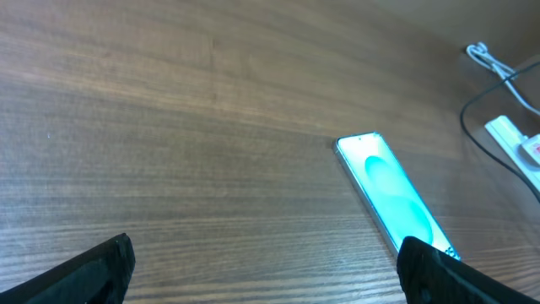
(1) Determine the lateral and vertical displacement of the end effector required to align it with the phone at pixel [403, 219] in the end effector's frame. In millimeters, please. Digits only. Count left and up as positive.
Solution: -120, -88
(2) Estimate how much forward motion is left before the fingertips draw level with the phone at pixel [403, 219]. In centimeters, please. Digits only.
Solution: 12.2
